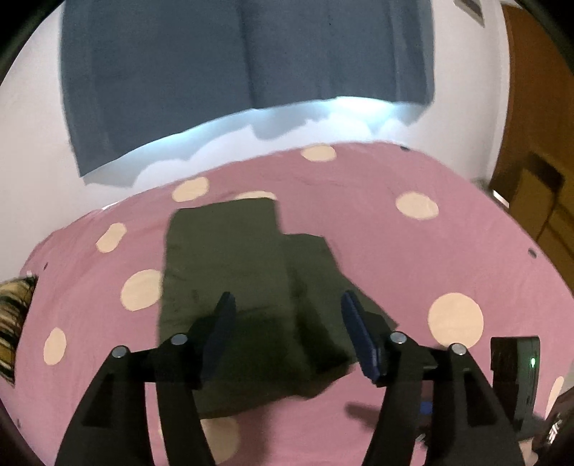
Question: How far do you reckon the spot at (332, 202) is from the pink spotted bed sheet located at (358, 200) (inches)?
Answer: 2.3 inches.

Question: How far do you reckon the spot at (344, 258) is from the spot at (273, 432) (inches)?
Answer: 11.0 inches.

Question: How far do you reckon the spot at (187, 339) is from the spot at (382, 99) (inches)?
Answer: 35.4 inches.

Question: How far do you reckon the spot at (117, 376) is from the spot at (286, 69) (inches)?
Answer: 29.4 inches.

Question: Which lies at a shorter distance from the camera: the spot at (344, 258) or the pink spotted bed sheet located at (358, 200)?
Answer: The spot at (344, 258).

